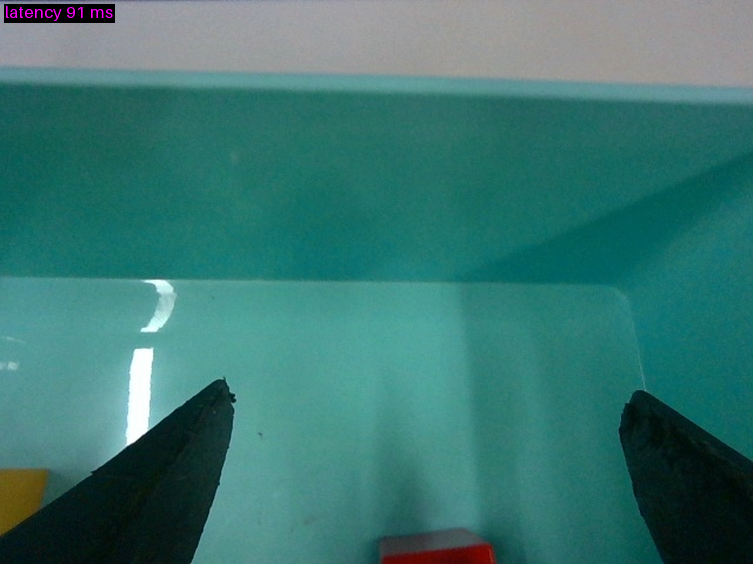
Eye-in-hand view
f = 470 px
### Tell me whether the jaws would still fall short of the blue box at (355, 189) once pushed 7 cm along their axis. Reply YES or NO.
NO

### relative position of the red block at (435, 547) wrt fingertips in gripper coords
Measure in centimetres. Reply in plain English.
I'd say 0.6 cm to the right, 5.8 cm down and 0.3 cm forward.

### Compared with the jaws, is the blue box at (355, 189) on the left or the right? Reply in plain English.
Looks like left.

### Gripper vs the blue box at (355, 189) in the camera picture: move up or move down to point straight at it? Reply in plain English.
Up, toward the blue box at (355, 189).

